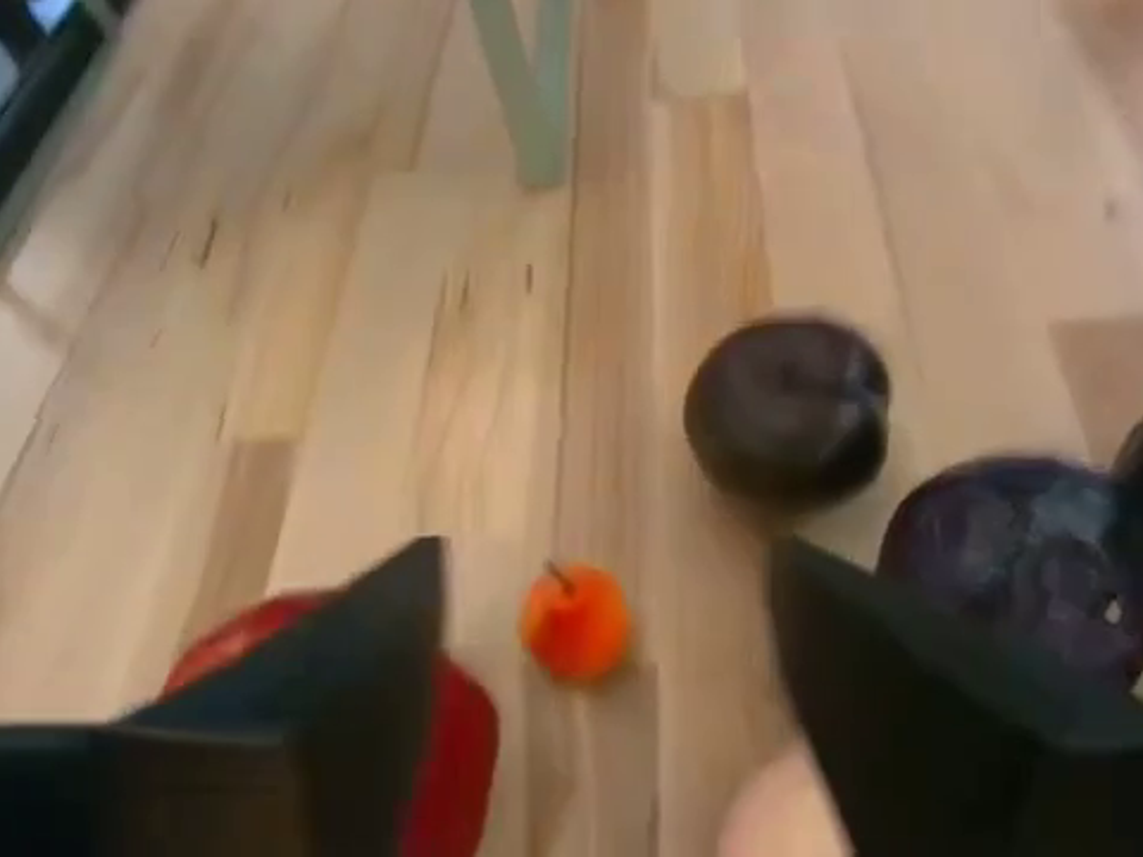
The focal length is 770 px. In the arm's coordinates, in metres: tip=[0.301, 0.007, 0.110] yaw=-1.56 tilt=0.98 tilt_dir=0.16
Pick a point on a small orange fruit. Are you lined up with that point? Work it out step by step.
Small orange fruit: at (575, 622)
Spot straight below the gripper: (691, 759)
Error right in the image ≈ -0.026 m
Error up in the image ≈ 0.031 m
Image right, in the arm's axes = (cos(yaw), sin(yaw)) = (cos(-1.56), sin(-1.56)) = (0.011, -1.000)
Image up, in the arm's axes = (-sin(yaw), cos(yaw)) = (1.000, 0.011)
Move = error right × image right + error up × image up = -0.026 × (0.011, -1.000) + 0.031 × (1.000, 0.011) = (0.031, 0.026) m
New position = tip + move = (0.301, 0.007) + (0.031, 0.026) = (0.332, 0.033) m
Distance to move = √(0.031² + 0.026²) = 0.040 m
Lined up (within 0.02 m)? 0.040 ≥ 0.02, so no
